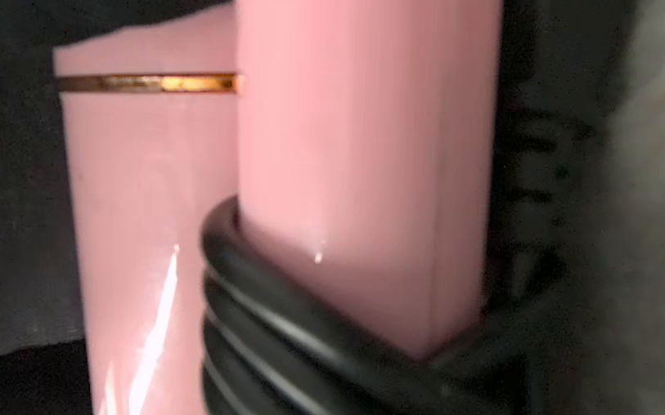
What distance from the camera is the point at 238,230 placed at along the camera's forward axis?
8.2cm

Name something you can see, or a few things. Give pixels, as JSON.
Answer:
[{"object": "cord", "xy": [353, 398]}]

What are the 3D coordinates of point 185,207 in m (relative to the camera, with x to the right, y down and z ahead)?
(-0.025, 0.000, 0.095)

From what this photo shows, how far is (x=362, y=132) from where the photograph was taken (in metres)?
0.068

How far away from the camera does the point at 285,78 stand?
0.071 meters

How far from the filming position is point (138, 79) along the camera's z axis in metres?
0.089

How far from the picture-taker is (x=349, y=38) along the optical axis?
66 millimetres

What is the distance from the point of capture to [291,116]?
7.2 centimetres

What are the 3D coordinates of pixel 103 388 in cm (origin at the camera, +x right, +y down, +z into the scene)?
(-4.4, 3.3, 10.9)

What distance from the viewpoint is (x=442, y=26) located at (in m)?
0.065

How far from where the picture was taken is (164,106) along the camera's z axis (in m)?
0.089
